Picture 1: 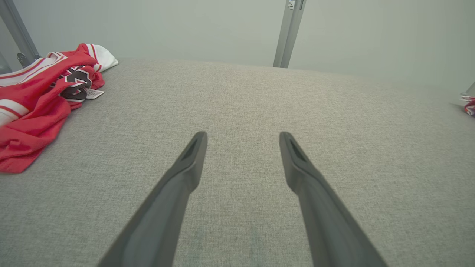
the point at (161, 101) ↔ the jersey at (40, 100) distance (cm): 13.6
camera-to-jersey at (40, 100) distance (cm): 20.1
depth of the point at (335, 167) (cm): 20.4
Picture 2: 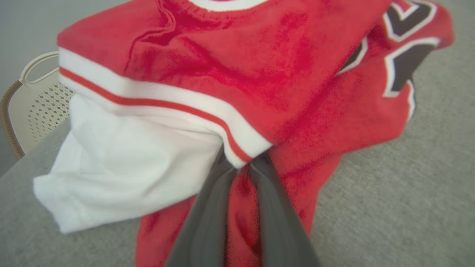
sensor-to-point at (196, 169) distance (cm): 8.6
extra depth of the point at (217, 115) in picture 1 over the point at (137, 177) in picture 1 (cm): 7.6
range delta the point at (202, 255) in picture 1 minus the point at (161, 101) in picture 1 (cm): -13.0
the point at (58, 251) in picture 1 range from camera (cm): 12.7
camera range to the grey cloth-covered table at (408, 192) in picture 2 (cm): 8.8
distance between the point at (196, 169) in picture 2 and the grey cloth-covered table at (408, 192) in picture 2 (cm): 10.7
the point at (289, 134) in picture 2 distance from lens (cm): 8.7
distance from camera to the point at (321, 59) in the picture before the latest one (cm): 70.0
